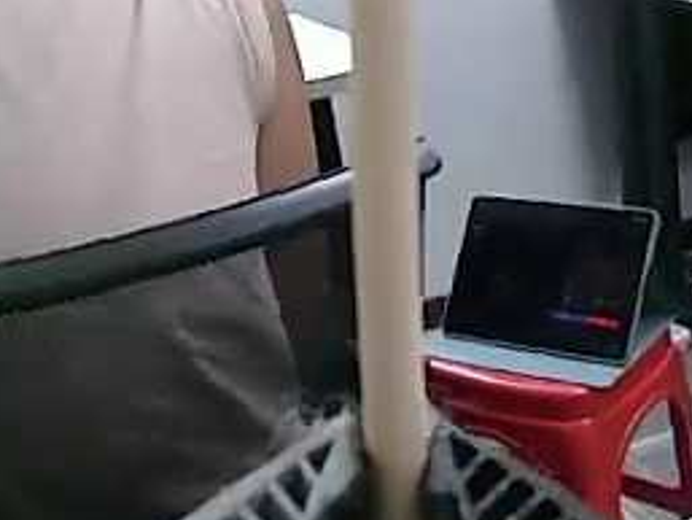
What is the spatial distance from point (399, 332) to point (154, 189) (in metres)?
0.78

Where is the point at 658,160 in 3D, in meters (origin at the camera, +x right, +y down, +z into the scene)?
(0.639, -0.203, 2.465)

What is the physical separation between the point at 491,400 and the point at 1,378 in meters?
0.71

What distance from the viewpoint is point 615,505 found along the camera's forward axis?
134.1 centimetres

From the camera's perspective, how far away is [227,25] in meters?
0.93

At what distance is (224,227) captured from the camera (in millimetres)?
675

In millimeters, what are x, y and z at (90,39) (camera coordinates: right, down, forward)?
(-180, -156, 870)

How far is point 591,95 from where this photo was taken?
2.63 m

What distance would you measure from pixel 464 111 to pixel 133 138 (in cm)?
173.7

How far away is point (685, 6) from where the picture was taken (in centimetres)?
236.9

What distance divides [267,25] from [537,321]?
63.4cm

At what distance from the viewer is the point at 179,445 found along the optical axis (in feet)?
2.75

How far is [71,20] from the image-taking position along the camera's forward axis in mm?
869

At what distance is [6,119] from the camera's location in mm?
847

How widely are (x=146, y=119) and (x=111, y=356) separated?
0.598 feet

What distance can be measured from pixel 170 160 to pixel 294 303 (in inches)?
5.42

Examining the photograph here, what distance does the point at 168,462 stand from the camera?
2.754 ft

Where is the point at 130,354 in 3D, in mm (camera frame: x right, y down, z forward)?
(-138, 60, 803)
